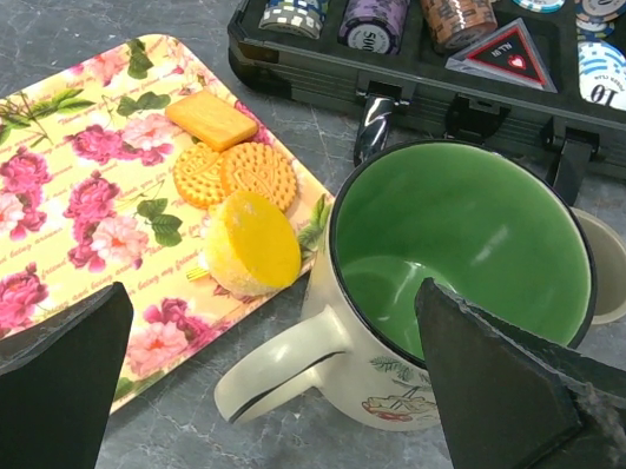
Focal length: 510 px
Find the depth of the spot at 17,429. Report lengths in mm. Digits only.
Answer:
81
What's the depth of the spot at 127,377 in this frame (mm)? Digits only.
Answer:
254
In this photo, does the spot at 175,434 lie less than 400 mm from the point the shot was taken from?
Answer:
Yes.
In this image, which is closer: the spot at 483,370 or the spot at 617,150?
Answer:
spot at 483,370
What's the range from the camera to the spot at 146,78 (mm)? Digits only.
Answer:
355
